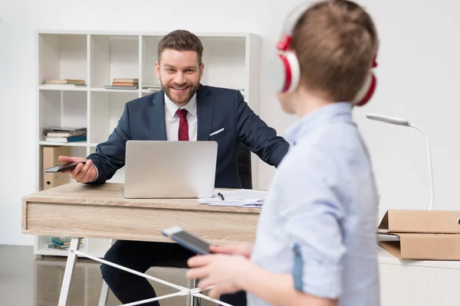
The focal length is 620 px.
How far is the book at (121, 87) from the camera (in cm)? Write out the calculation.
Edges: (104, 87), (137, 87)
Real span ≈ 23.8 cm
Apparent span = 137 - 104 = 33 px
Depth = focal length * real span / apparent span = 620 * 23.8 / 33 = 447.2 cm
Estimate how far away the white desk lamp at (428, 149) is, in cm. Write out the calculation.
Edges: (367, 113), (432, 209)
Real span ≈ 41.1 cm
Apparent span = sqrt((432 - 367)^2 + (209 - 113)^2) = 116 px
Depth = focal length * real span / apparent span = 620 * 41.1 / 116 = 219.7 cm
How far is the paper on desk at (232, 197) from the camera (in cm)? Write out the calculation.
Edges: (197, 199), (263, 202)
Real span ≈ 23.8 cm
Apparent span = sqrt((263 - 197)^2 + (202 - 199)^2) = 66 px
Depth = focal length * real span / apparent span = 620 * 23.8 / 66 = 223.6 cm
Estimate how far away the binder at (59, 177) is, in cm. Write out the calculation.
Edges: (56, 146), (56, 186)
Real span ≈ 29.2 cm
Apparent span = 186 - 146 = 40 px
Depth = focal length * real span / apparent span = 620 * 29.2 / 40 = 452.6 cm
